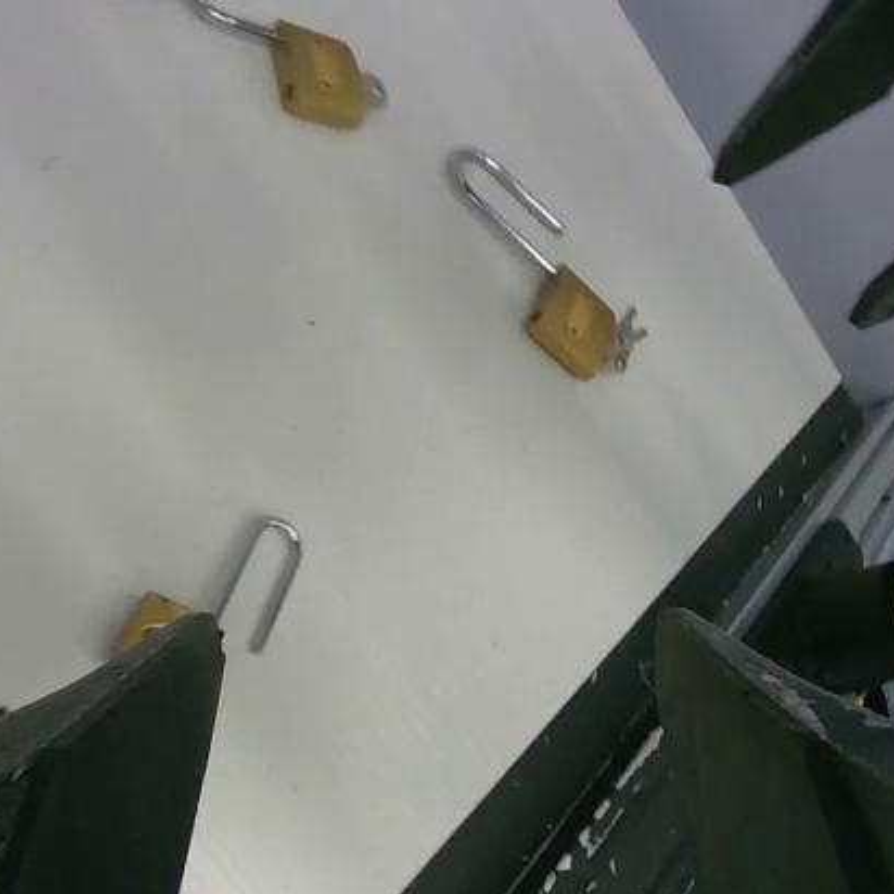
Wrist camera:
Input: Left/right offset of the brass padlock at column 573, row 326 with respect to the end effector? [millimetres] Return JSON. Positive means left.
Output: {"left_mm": -72}
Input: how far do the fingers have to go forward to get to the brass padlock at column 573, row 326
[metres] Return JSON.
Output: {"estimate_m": 0.295}
